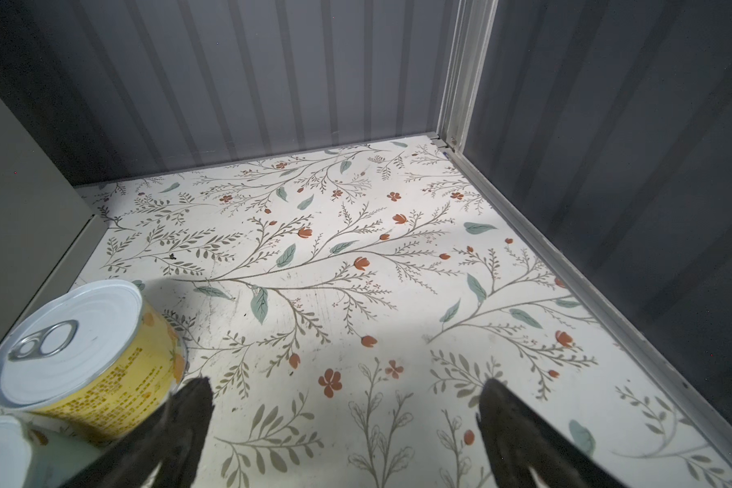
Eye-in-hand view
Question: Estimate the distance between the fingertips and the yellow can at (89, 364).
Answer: 0.149 m

